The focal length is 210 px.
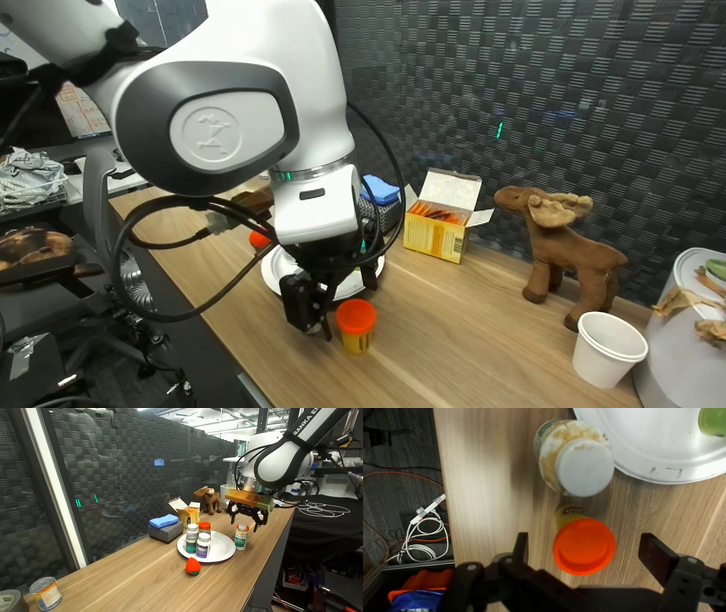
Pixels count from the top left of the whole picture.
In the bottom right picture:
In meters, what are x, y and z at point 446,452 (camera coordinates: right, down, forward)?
(-0.084, -0.050, 0.176)

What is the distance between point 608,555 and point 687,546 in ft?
0.457

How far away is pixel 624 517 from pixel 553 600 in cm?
16.5

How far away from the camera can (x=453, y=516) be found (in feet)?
0.659

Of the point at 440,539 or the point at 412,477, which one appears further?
the point at 440,539

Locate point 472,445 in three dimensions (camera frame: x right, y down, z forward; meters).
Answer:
(-0.062, -0.056, 0.176)

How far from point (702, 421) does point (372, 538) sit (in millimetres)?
1733

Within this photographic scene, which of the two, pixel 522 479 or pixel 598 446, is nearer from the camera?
pixel 598 446

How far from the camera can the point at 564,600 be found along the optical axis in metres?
0.079

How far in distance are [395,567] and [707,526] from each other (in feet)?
5.523

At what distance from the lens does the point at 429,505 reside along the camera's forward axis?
129.0 cm

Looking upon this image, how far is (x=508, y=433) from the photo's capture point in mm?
175

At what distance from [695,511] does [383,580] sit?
1674 millimetres

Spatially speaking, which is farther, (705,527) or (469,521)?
(705,527)

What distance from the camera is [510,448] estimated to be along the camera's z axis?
7.09 inches

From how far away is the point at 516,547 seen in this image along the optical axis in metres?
0.131

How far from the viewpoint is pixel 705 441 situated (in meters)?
0.194

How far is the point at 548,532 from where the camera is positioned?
21.9 centimetres

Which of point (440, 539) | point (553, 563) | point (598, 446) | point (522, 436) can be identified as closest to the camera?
point (598, 446)

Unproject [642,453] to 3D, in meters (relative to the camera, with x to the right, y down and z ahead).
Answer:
(0.085, -0.050, 0.182)

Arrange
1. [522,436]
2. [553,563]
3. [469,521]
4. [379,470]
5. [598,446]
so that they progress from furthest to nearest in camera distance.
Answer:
[379,470] → [553,563] → [469,521] → [522,436] → [598,446]

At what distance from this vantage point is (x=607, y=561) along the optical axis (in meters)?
0.173

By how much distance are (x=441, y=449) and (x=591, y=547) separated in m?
0.149
